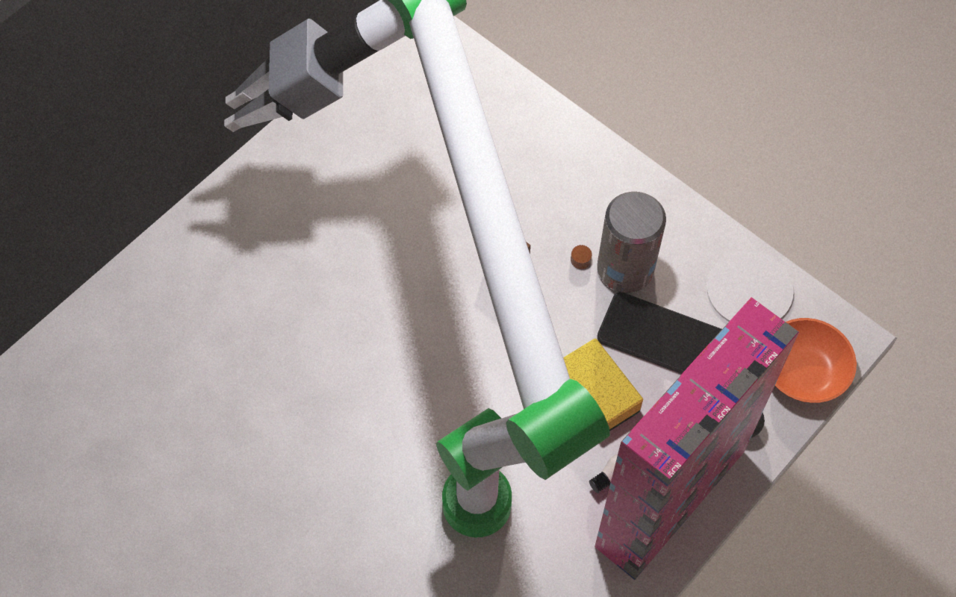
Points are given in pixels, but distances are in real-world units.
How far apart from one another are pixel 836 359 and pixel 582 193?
35.3 cm

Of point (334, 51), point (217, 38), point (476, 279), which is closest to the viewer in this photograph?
point (334, 51)

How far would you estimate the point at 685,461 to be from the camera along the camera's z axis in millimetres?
1290

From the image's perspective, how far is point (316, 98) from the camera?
4.962 feet

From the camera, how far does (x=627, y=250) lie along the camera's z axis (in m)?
1.612

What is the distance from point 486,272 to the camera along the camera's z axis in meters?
1.250

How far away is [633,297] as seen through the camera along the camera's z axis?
5.546 ft

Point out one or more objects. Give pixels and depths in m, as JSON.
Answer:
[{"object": "box", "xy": [691, 436], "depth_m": 1.300}, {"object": "sponge", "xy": [604, 382], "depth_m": 1.613}]

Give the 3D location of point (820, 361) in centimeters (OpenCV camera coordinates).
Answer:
(38.2, 7.0, 166.0)

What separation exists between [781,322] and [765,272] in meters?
0.366

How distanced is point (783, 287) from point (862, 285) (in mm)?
877

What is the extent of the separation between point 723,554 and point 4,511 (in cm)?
115.8

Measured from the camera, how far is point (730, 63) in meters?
2.734

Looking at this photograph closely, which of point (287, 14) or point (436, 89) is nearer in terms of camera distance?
point (436, 89)

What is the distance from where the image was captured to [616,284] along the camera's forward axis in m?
1.686

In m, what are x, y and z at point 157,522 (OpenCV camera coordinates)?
(-0.338, 0.237, 1.573)

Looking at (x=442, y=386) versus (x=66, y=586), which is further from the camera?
(x=442, y=386)

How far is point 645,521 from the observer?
139.7cm
